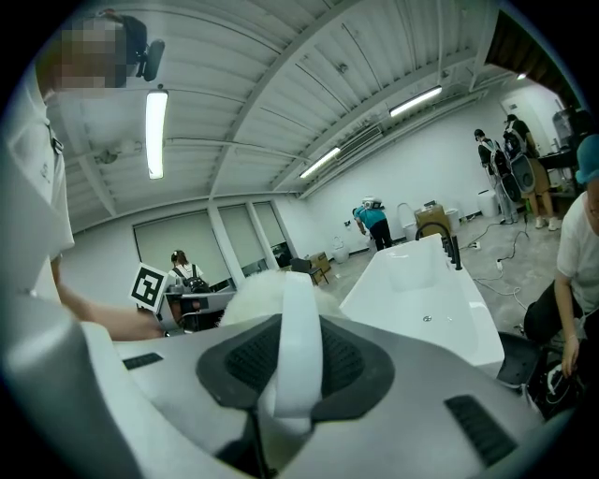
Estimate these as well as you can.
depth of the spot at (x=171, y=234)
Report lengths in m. Approximately 2.106 meters.
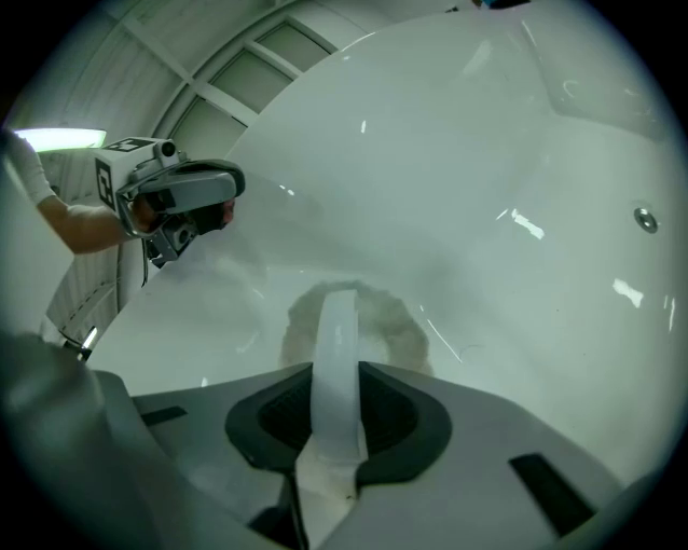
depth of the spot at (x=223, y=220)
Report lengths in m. Approximately 0.174 meters.
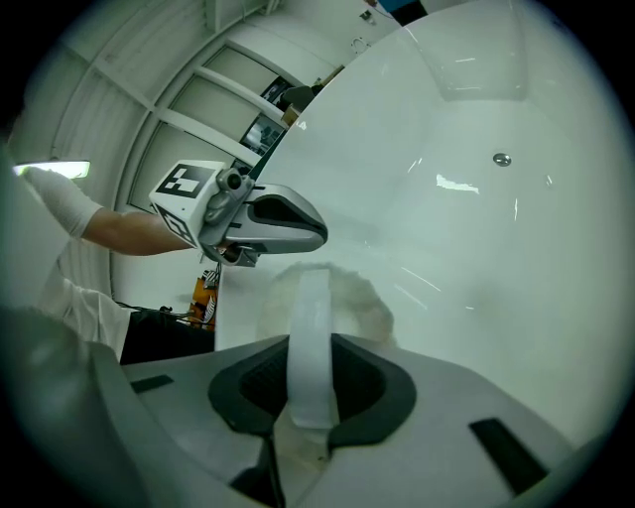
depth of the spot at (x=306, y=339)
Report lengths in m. Approximately 0.089 meters.
